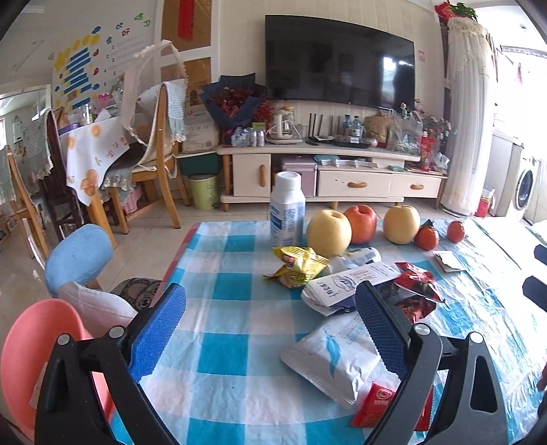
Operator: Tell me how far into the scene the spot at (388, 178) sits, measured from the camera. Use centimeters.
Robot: approximately 139.4 cm
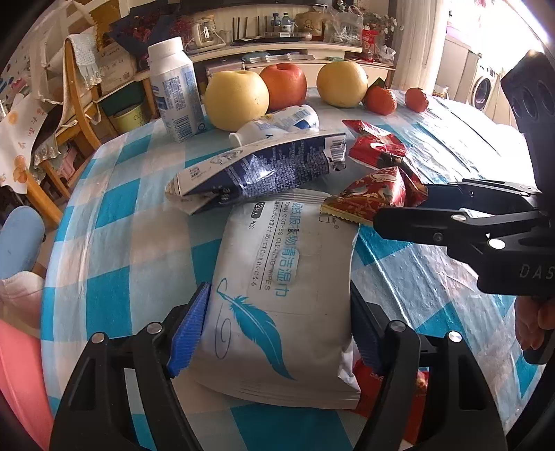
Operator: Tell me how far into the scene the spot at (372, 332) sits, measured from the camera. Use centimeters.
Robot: approximately 7.2 cm
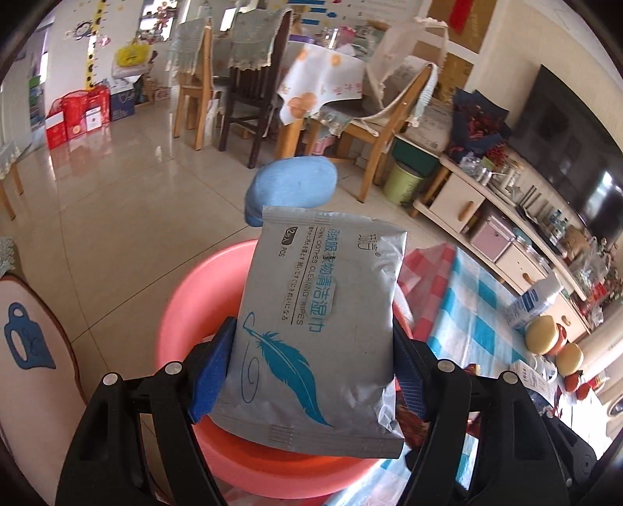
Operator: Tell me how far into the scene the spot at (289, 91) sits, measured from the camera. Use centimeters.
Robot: approximately 87.9 cm
